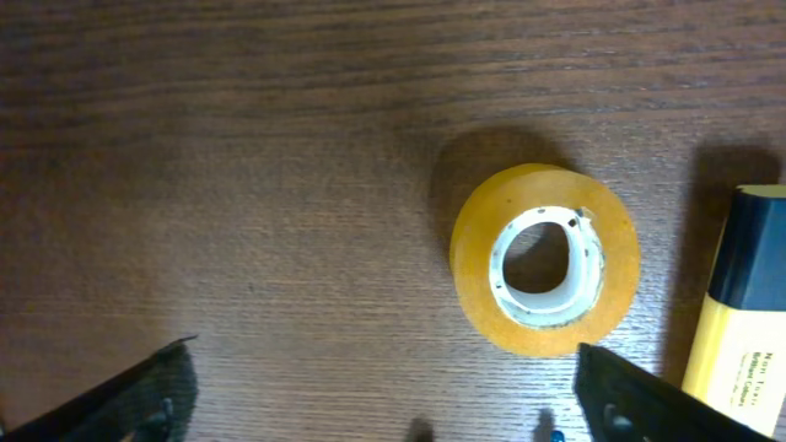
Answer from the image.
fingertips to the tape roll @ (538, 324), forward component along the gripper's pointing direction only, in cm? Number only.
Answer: 2.5
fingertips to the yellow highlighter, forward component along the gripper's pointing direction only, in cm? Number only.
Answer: 1.9
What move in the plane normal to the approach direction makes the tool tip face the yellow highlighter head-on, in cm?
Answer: 10.6 right, then 2.3 down
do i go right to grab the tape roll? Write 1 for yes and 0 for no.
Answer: 1
